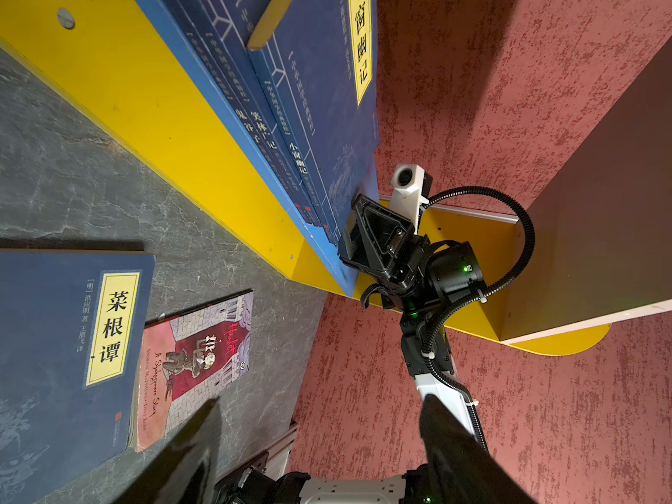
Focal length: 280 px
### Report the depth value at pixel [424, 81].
54.2 cm

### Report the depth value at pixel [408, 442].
80.0 cm

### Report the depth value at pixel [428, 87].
55.3 cm

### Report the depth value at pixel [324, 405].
86.8 cm

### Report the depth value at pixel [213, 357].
39.2 cm

